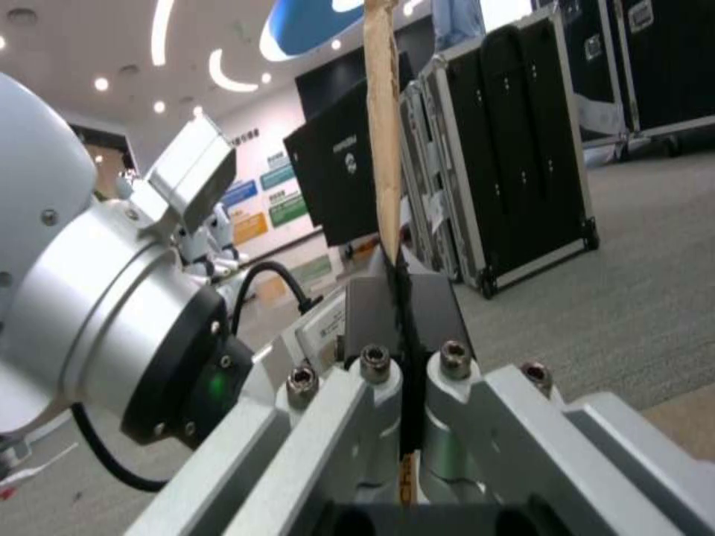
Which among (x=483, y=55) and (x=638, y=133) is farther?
(x=638, y=133)

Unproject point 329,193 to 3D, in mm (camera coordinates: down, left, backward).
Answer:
(-507, 271, -3254)

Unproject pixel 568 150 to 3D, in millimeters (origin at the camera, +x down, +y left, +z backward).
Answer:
(-324, -767, -1320)

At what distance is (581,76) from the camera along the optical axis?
2.456 meters

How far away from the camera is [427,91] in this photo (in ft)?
4.580

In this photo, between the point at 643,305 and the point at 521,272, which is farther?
the point at 521,272

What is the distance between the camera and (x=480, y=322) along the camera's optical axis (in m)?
1.216

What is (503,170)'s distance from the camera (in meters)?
1.326

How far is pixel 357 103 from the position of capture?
2773 mm

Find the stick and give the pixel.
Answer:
(382, 133)

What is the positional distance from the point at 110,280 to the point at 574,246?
1.496 metres

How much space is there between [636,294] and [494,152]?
575 millimetres

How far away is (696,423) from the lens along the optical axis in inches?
22.23

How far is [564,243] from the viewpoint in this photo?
1360 millimetres

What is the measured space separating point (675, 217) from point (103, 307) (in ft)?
5.579

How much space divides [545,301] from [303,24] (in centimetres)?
507.0

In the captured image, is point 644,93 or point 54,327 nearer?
point 54,327

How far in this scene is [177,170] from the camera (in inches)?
9.83
